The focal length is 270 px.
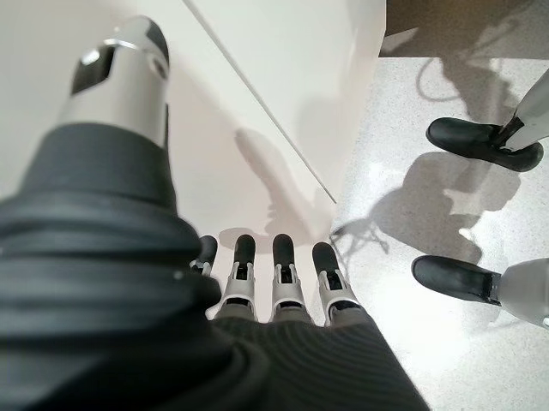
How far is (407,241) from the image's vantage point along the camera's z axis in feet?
1.837

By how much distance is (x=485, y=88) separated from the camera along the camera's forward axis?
1.913 ft

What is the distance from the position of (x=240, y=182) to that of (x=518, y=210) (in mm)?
587

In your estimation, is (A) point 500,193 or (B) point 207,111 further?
(A) point 500,193

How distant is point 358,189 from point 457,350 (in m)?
0.340

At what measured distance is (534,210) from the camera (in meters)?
0.509

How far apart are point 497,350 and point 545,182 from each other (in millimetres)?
321

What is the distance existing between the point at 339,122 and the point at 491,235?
377mm

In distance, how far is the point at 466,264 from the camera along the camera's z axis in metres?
0.516

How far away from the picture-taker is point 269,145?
0.249 metres

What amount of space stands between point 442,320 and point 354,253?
7.32 inches

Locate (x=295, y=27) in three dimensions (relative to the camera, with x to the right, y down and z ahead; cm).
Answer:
(3.5, -14.5, 24.5)

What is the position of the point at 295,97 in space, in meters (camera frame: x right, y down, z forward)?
(0.039, -0.094, 0.274)

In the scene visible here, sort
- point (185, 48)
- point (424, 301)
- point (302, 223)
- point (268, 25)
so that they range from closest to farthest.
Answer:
point (185, 48) → point (268, 25) → point (302, 223) → point (424, 301)

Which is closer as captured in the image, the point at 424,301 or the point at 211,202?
the point at 211,202

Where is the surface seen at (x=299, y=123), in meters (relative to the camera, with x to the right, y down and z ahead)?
(0.048, -0.073, 0.299)

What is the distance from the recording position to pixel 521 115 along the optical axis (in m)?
0.404

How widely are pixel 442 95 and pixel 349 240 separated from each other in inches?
15.07

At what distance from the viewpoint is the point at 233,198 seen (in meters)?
0.214

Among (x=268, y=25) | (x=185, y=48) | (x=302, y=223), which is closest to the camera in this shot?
(x=185, y=48)

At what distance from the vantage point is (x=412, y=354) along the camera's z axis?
508 mm

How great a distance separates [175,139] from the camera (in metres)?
0.150

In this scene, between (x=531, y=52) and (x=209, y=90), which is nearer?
(x=209, y=90)
